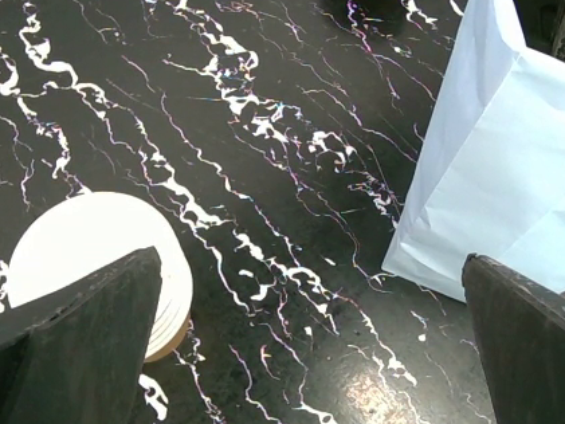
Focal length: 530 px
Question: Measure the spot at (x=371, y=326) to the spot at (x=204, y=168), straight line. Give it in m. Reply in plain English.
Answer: I'd say 0.196 m.

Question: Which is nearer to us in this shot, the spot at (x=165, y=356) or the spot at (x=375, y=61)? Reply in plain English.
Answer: The spot at (x=165, y=356) is nearer the lens.

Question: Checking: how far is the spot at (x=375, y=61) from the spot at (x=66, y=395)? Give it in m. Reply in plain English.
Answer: Approximately 0.477 m.

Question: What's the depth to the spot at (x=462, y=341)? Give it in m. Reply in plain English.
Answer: The spot at (x=462, y=341) sits about 0.410 m away.

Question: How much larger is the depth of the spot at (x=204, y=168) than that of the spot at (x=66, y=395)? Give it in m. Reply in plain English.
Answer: Around 0.368 m, I think.

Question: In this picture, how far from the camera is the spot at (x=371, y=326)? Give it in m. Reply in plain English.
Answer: 0.414 m.

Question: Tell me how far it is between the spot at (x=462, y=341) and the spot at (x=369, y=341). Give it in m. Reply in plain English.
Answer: Somewhere around 0.075 m.

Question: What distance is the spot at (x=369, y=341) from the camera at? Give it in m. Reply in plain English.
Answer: I'd estimate 0.409 m.

